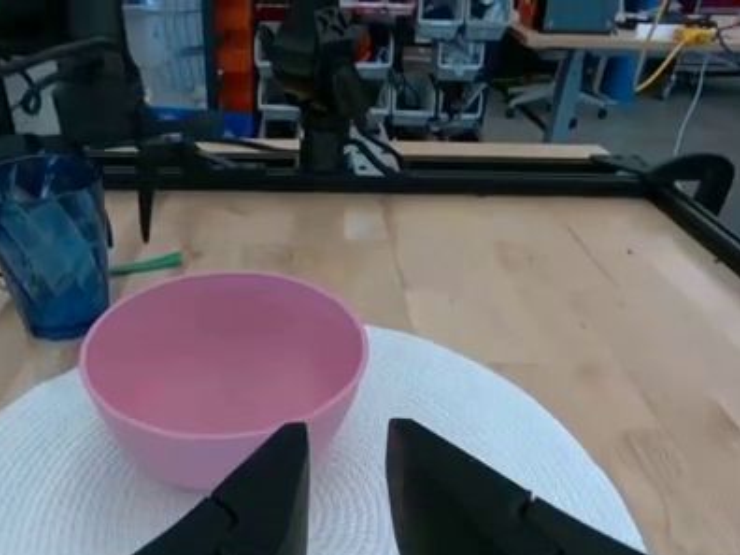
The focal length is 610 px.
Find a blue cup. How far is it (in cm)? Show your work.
Position in the image: (45, 230)
Endpoints: (0, 266), (107, 220)
Size in the image = sqrt((107 - 0)^2 + (266 - 220)^2) = 116 px
Real size ≈ 7.9 cm
Depth = focal length * real size / size in the image = 610 * 7.9 / 116 = 41.5 cm
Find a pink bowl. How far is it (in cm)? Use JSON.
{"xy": [223, 355], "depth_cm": 39.2}
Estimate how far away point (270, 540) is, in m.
0.063
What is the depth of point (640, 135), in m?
3.274
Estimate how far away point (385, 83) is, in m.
2.146
